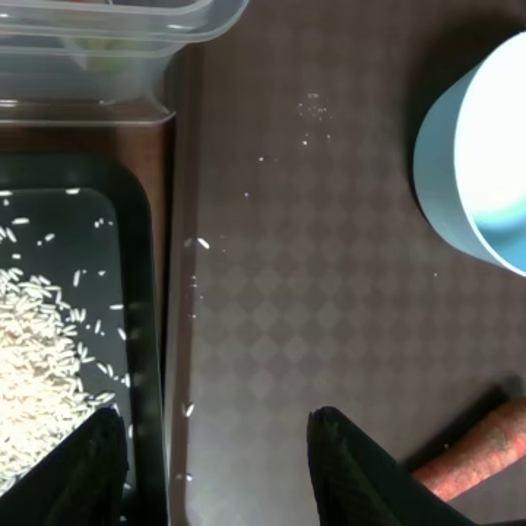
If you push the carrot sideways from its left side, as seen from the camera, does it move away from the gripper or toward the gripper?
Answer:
away from the gripper
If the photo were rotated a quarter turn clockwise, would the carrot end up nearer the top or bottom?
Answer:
bottom
